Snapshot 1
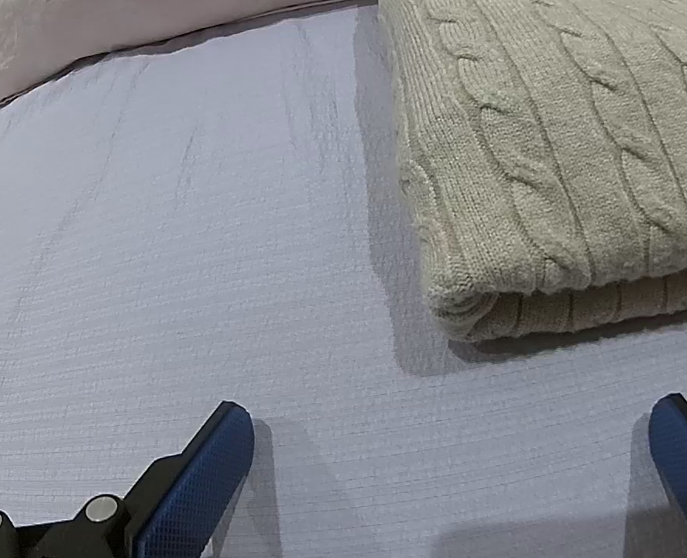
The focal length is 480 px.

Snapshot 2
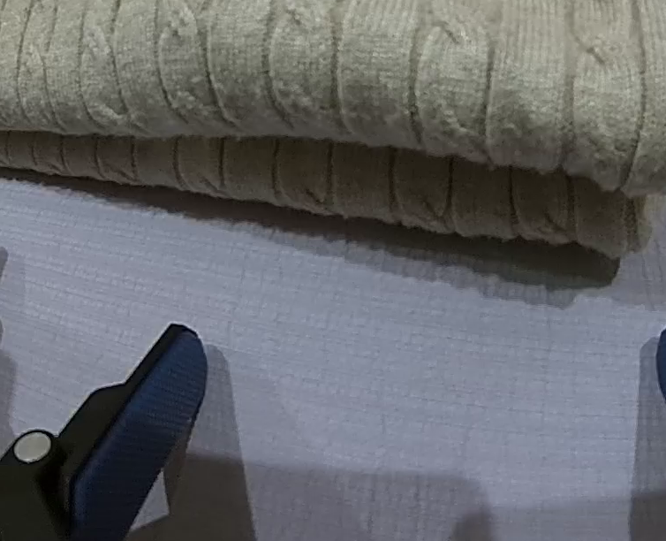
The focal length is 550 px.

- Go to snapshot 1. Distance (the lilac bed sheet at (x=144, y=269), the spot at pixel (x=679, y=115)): 24.5 cm
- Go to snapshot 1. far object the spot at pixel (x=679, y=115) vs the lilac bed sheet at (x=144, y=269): the lilac bed sheet at (x=144, y=269)
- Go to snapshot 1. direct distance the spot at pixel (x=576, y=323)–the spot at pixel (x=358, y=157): 14.6 cm
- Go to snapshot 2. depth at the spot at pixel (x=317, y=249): 18.4 cm
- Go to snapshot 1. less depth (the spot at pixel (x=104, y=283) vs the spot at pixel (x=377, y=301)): the spot at pixel (x=377, y=301)
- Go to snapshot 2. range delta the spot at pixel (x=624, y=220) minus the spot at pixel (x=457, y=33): 2.2 cm
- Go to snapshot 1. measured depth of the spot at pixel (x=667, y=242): 12.8 cm
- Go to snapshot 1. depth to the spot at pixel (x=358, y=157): 25.2 cm
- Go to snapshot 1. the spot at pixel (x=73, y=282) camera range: 24.0 cm
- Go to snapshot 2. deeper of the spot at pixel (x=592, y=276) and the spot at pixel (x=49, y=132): the spot at pixel (x=49, y=132)
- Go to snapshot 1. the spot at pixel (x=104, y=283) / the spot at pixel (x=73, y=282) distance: 2.5 cm
